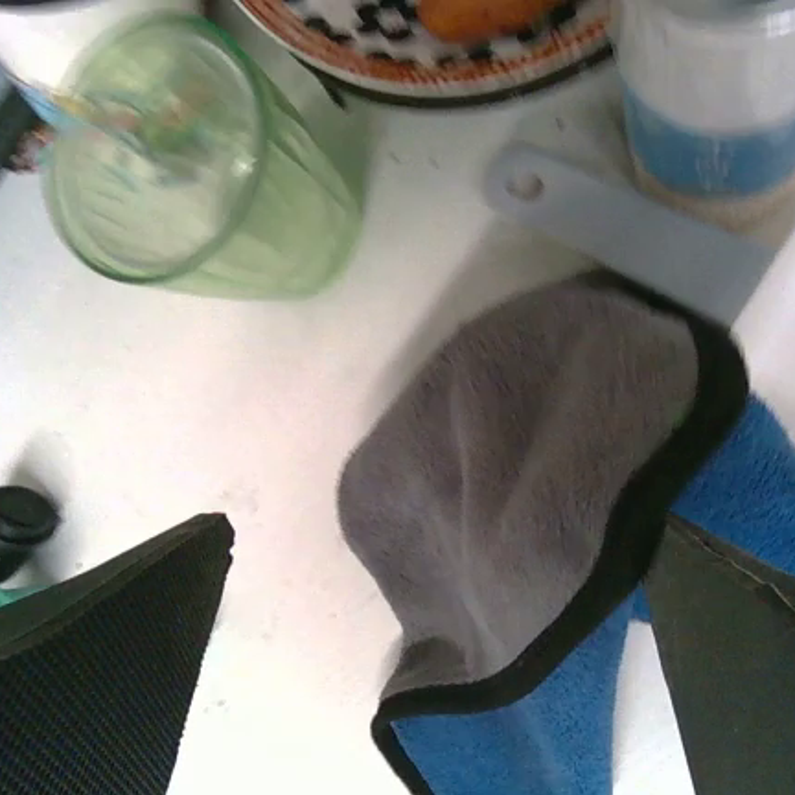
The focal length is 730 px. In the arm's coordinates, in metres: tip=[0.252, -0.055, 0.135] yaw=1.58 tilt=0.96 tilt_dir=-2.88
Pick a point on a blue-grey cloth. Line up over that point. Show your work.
Blue-grey cloth: pixel (556, 479)
Where the gripper would land: (479, 518)
Gap right in the image ≈ 0.024 m
Gap up in the image ≈ 0.011 m
Image right, in the arm's axes = (cos(yaw), sin(yaw)) = (cos(1.58), sin(1.58)) = (-0.009, 1.000)
Image up, in the arm's axes = (-sin(yaw), cos(yaw)) = (-1.000, -0.009)
Move = gap right * image right + gap up * image up = 0.024 * (-0.009, 1.000) + 0.011 * (-1.000, -0.009) = (-0.011, 0.024) m
Goal = tip + move = (0.252, -0.055) + (-0.011, 0.024) = (0.241, -0.031) m
Length of the move = sqrt((-0.011)^2 + 0.024^2) = 0.026 m
Lined up before moving (within 0.02 m)? 0.026 >= 0.02, so no
